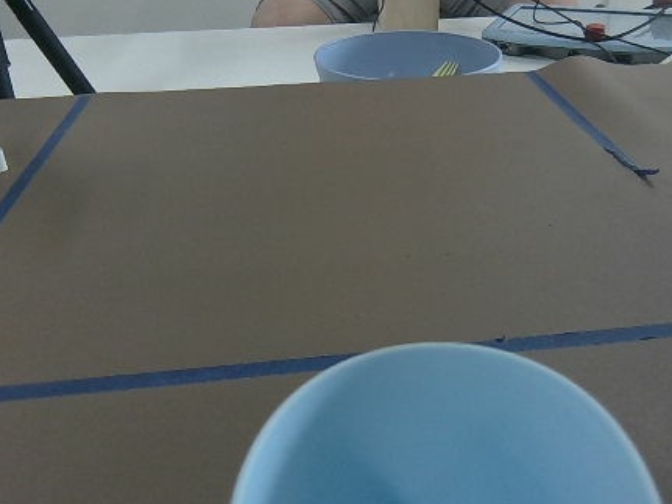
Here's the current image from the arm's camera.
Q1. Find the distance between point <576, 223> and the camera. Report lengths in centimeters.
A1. 41.0 cm, roughly.

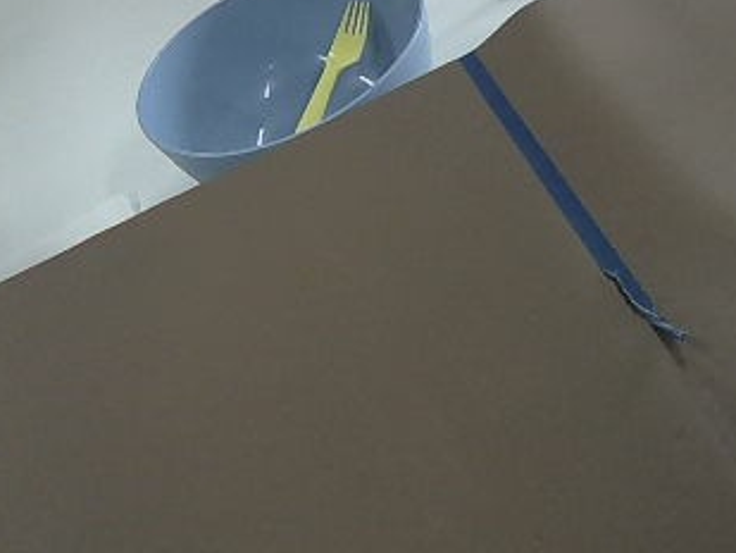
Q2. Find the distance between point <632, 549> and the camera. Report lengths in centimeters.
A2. 38.7 cm, roughly.

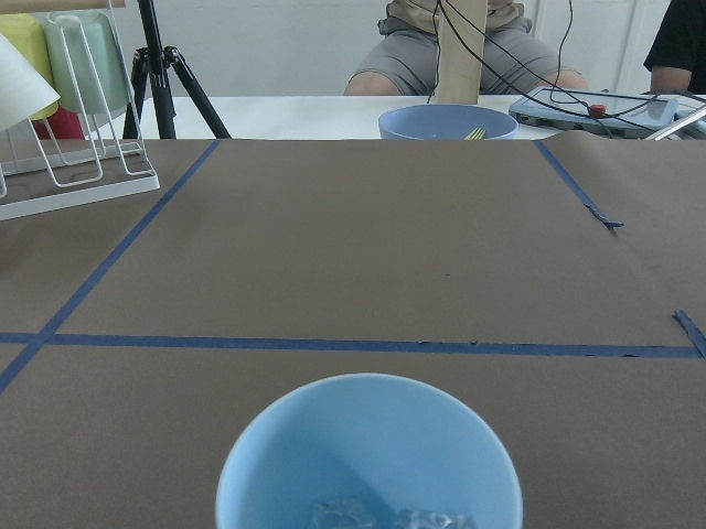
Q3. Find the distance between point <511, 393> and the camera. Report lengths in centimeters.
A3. 27.4 cm, roughly.

